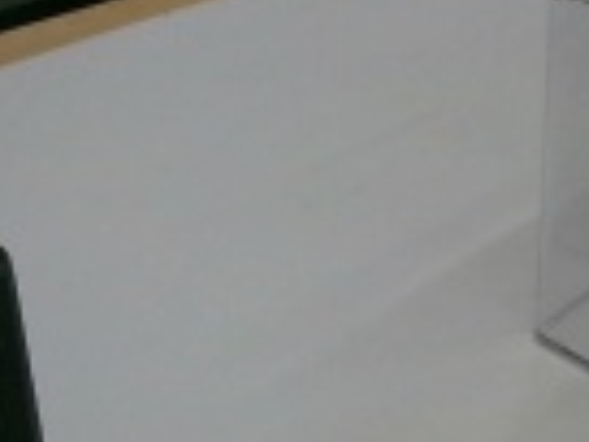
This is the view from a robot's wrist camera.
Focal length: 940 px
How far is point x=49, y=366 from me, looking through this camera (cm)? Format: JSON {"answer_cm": 28.7}
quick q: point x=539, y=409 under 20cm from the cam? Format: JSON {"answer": false}
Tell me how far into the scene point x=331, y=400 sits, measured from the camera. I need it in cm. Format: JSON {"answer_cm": 25.8}
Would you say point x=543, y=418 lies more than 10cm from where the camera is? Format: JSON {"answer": true}
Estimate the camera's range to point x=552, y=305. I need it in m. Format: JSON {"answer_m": 0.256}
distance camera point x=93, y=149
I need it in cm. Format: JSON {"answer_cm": 40.6}
